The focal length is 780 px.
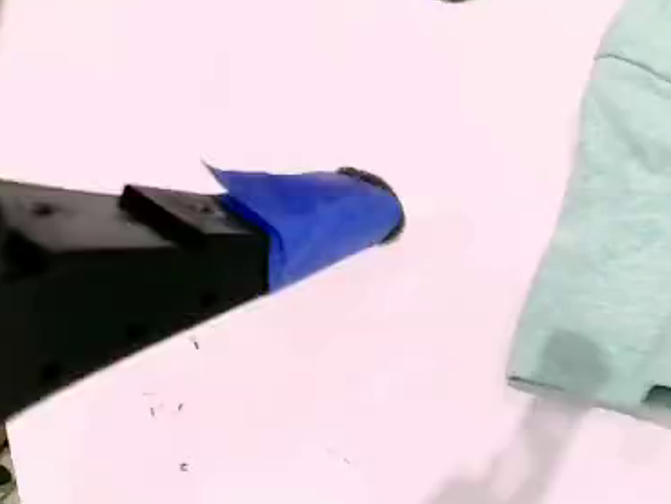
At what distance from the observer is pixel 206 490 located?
0.241 metres

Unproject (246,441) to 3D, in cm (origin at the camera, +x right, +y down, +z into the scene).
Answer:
(-2.5, 6.0, 23.7)

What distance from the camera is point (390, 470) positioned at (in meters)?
0.195

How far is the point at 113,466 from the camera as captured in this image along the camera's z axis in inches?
10.96

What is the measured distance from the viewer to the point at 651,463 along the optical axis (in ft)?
0.492

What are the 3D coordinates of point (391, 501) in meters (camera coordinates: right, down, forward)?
(0.014, 0.066, 0.191)

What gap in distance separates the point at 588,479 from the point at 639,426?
16 millimetres

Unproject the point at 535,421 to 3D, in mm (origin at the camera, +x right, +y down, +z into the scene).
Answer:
(45, 42, 172)

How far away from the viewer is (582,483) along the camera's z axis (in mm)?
159

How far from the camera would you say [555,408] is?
0.555 ft

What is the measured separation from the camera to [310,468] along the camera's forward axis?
21.5cm

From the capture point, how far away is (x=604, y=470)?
0.513 feet

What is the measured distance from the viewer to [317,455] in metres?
0.214
